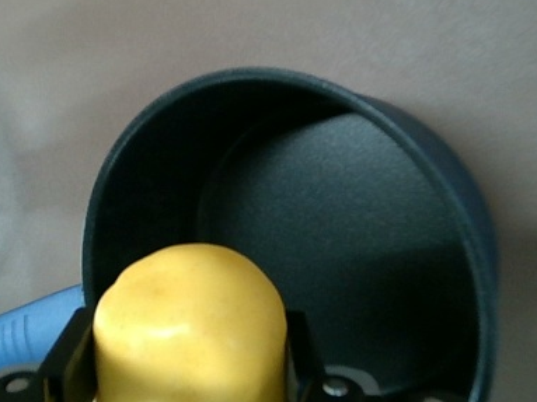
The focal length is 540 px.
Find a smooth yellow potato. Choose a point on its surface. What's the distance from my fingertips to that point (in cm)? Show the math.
Where the fingertips would meet: pixel (194, 338), depth ≈ 16.4 cm
Smooth yellow potato: pixel (191, 320), depth ≈ 12.9 cm
Forward = object depth - fingertip depth = 12.9 - 16.4 = -3.5 cm
Right of the fingertips ≈ 0.1 cm
Down from the fingertips ≈ -1.7 cm
Total distance = √(forward² + right² + down²) = √((-3.5)² + 0.1² + (-1.7)²) = 3.9 cm
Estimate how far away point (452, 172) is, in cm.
20.6
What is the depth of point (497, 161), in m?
0.237
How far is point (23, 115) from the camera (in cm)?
40.4
